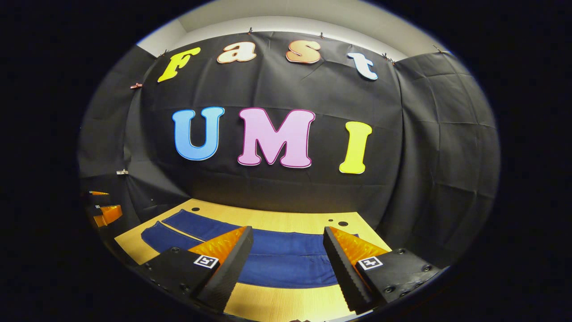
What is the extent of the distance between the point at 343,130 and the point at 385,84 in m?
0.573

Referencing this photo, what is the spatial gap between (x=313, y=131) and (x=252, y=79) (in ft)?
1.623

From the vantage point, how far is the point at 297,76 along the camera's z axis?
670 mm

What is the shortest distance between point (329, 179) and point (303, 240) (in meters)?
0.403

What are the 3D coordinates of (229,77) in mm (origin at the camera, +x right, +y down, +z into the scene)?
(-347, -596, 659)

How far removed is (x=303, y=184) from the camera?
2.544ft

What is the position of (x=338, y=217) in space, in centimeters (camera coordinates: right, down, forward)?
(31.0, 35.3, 75.9)

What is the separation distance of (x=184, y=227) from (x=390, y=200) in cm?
125.3

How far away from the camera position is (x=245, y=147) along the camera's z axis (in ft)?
2.339

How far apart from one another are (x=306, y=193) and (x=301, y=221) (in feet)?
0.590

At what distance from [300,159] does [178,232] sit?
719 mm

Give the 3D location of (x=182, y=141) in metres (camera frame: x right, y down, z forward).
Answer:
(-0.633, -0.163, 0.698)

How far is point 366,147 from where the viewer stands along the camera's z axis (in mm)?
736

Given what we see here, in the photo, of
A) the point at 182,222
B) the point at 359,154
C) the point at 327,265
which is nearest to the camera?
the point at 327,265

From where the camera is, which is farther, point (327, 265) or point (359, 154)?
point (359, 154)

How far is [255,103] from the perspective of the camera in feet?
2.265

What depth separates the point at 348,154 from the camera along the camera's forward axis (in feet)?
2.389

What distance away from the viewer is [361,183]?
780 mm

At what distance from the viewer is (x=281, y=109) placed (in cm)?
69.8

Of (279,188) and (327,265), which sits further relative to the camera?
(279,188)

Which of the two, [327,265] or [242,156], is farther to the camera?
[242,156]

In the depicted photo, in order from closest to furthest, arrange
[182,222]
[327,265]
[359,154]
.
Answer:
[327,265] < [182,222] < [359,154]

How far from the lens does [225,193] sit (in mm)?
793
